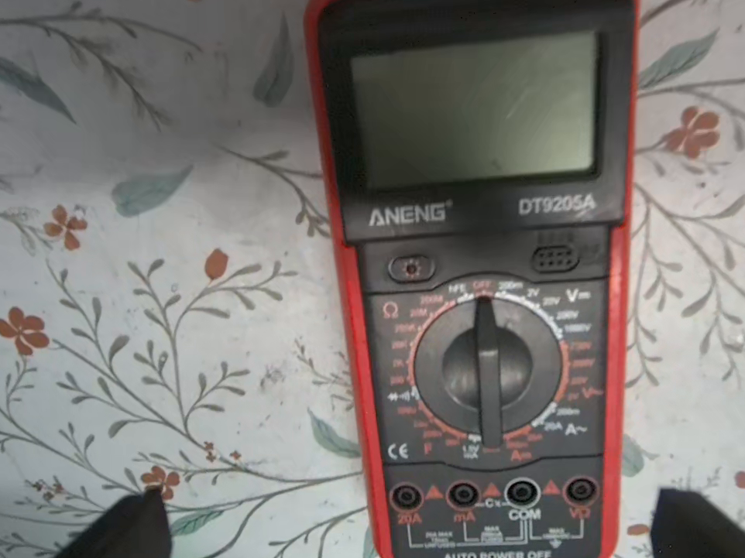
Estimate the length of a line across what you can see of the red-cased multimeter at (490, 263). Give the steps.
Actual size ≈ 8.4 cm
Edge pixels: (338, 263), (627, 263)
Size in pixels = 627 - 338 = 289 px
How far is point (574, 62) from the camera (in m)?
0.13
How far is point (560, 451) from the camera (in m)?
0.17
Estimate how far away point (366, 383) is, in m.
0.17
